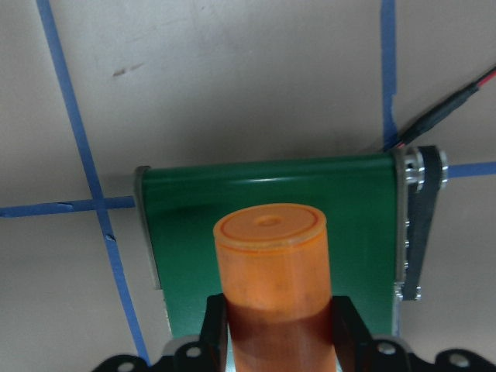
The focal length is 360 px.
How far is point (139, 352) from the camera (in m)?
0.356
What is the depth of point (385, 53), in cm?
24.8
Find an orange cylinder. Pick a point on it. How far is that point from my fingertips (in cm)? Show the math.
Where the fingertips would meet: pixel (277, 316), depth ≈ 16.0 cm
Orange cylinder: pixel (273, 251), depth ≈ 12.8 cm
Forward = object depth - fingertip depth = 12.8 - 16.0 = -3.2 cm
Right of the fingertips ≈ -0.4 cm
Down from the fingertips ≈ -3.5 cm
Total distance = sqrt(forward^2 + right^2 + down^2) = sqrt((-3.2)^2 + (-0.4)^2 + (-3.5)^2) = 4.8 cm
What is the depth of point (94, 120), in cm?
28.2
